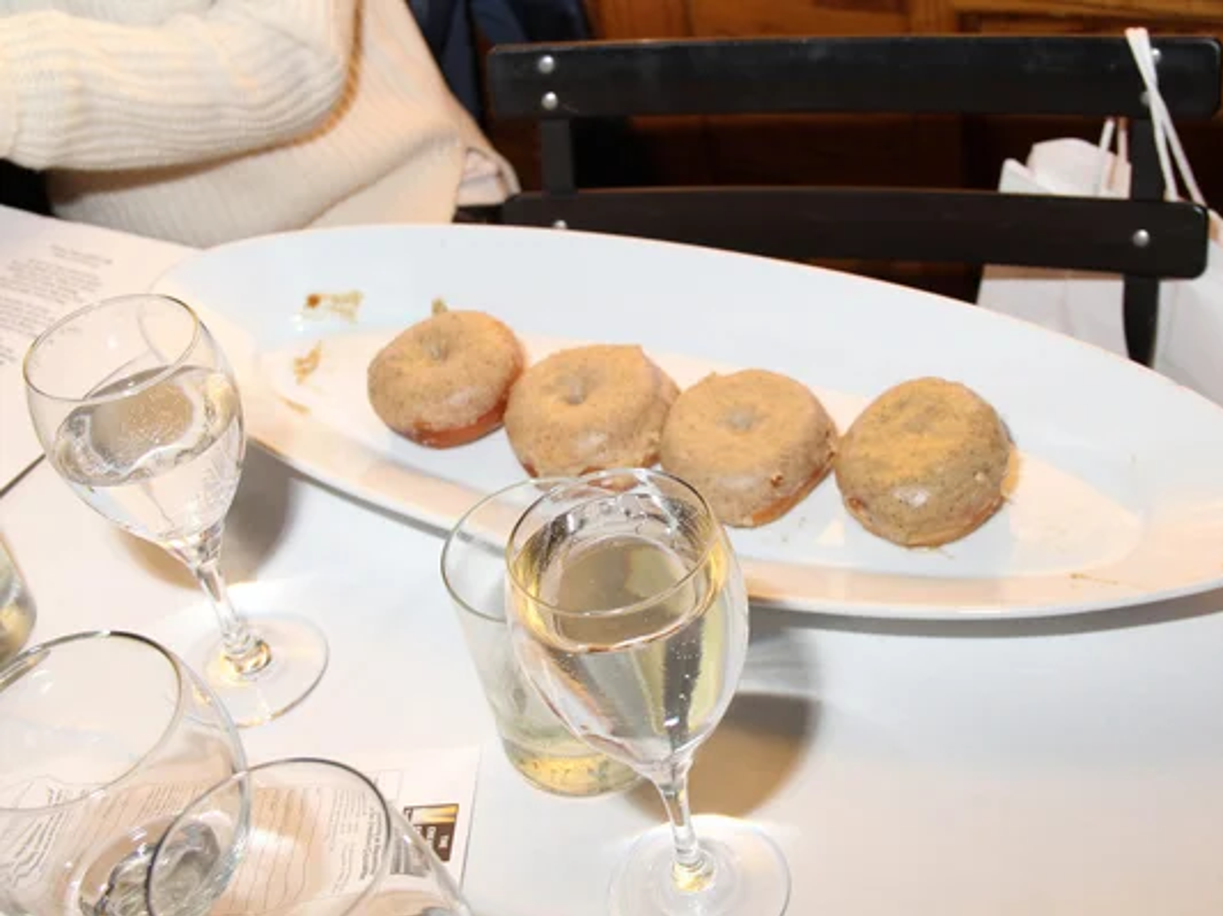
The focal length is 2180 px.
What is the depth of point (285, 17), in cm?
129.2
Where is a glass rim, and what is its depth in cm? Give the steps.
Position in the image: (641, 602)
Edges: (508, 572), (717, 519)
Apparent size = sqrt((717 - 508)**2 + (572 - 519)**2) = 216 px
Actual size ~ 7.4 cm
Depth = focal length * actual size / apparent size = 2180 * 7.4 / 216 = 74.7 cm
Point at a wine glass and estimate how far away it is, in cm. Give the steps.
Position in the image: (166, 469)
Edges: (83, 308), (281, 712)
Apparent size = sqrt((281 - 83)**2 + (712 - 308)**2) = 450 px
Actual size ~ 17.7 cm
Depth = focal length * actual size / apparent size = 2180 * 17.7 / 450 = 85.7 cm
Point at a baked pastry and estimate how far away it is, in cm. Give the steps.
Position in the image: (925, 462)
Edges: (850, 510), (996, 416)
Apparent size = sqrt((996 - 850)**2 + (510 - 416)**2) = 174 px
Actual size ~ 7.2 cm
Depth = focal length * actual size / apparent size = 2180 * 7.2 / 174 = 90.2 cm
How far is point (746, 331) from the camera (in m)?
1.02
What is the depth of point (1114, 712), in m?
0.82
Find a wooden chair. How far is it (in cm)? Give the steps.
Position in the image: (873, 210)
Edges: (494, 113), (1203, 210)
Apparent size = sqrt((1203 - 494)**2 + (210 - 113)**2) = 716 px
Actual size ~ 36.4 cm
Depth = focal length * actual size / apparent size = 2180 * 36.4 / 716 = 110.8 cm
